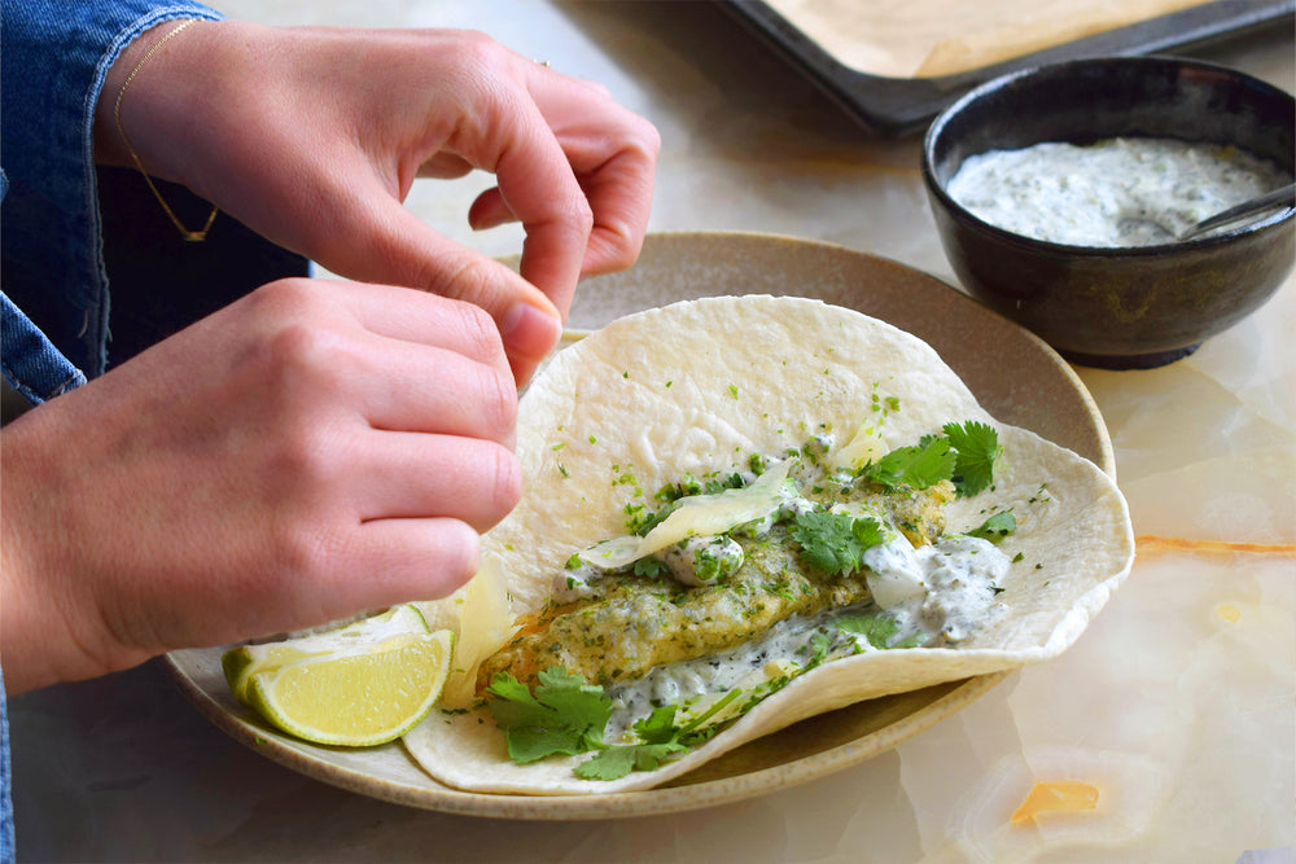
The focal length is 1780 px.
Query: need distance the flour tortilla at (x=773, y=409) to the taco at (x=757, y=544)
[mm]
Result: 56 millimetres.
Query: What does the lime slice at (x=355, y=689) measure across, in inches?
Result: 0.9 inches.
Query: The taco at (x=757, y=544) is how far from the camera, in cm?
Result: 45.5 centimetres.
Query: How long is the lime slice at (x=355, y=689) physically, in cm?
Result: 4.6 centimetres.
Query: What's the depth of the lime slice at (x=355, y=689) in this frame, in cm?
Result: 42.0 centimetres.
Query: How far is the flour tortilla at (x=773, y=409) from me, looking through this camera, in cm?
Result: 49.8 centimetres.
